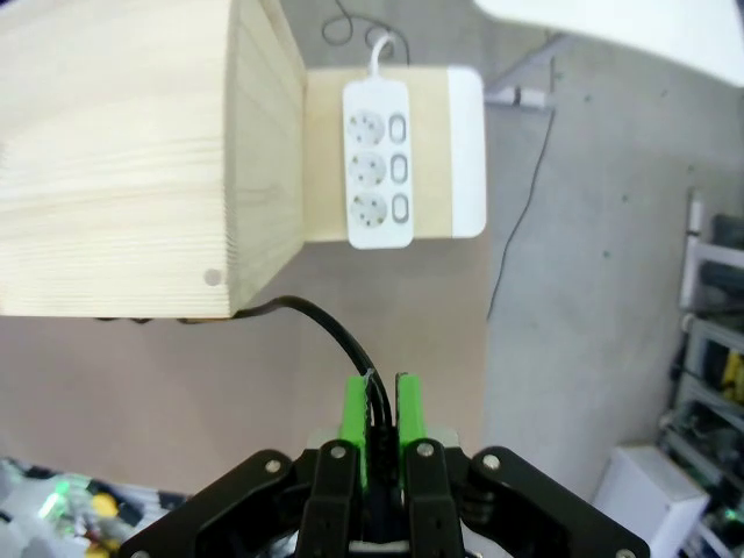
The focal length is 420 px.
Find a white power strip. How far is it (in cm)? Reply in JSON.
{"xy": [376, 101], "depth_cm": 40.4}
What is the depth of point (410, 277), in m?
0.536
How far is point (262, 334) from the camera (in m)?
0.544
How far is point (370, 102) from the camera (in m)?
0.404
